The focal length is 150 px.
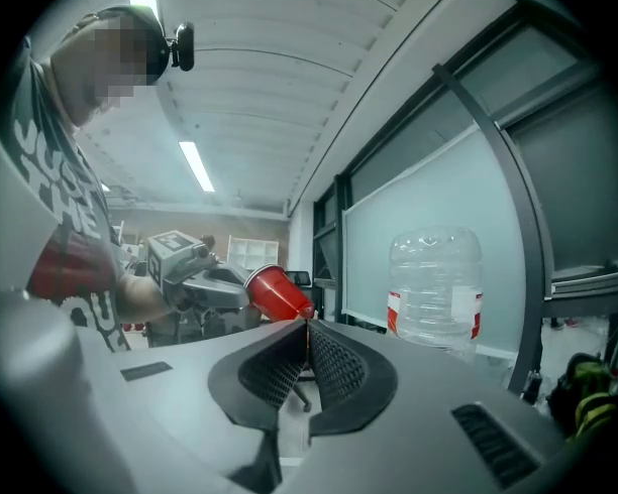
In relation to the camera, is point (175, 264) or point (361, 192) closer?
point (175, 264)

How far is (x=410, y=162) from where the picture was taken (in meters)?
1.00

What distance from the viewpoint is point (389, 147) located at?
4.010 ft

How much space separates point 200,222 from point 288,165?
241.3 centimetres

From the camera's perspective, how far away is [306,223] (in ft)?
9.11

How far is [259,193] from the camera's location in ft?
10.04

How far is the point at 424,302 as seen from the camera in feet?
0.86

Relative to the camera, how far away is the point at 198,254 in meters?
0.22

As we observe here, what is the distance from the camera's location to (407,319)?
0.28m

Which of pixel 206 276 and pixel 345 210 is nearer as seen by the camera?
pixel 206 276

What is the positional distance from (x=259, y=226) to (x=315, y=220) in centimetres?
143.4

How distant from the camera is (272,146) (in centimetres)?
182.1

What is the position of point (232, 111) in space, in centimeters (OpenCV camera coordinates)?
(-83.6, -145.5, 120.1)

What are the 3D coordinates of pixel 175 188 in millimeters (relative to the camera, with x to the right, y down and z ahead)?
(-2788, -1199, 2446)

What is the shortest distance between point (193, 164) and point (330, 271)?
251.9cm

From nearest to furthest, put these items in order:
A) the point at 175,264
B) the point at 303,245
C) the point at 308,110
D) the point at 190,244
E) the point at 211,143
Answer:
the point at 175,264 → the point at 190,244 → the point at 308,110 → the point at 211,143 → the point at 303,245

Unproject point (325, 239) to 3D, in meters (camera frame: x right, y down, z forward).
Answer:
(0.272, -0.123, 2.466)

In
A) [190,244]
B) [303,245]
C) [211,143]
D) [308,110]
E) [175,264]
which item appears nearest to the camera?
[175,264]

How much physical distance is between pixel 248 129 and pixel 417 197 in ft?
6.36

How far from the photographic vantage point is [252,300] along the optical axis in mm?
178

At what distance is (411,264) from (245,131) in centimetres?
215.2

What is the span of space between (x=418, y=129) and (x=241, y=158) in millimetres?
2277

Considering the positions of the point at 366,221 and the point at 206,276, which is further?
the point at 366,221
